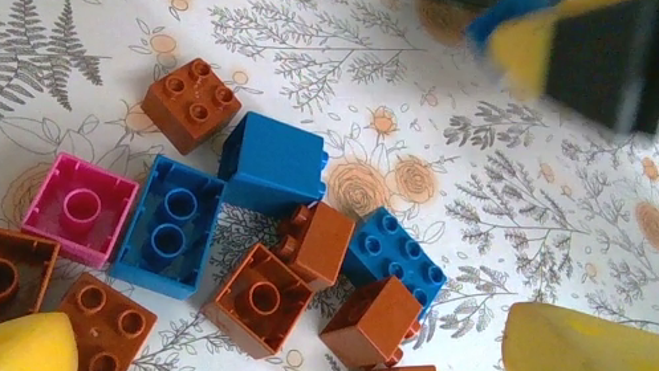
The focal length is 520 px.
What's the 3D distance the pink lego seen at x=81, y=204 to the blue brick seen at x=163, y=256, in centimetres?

~3.6 cm.

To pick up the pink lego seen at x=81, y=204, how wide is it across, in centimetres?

~3.3 cm.

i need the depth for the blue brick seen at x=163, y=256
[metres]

~0.194 m.

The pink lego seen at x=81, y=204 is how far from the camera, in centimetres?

~19.3 cm.

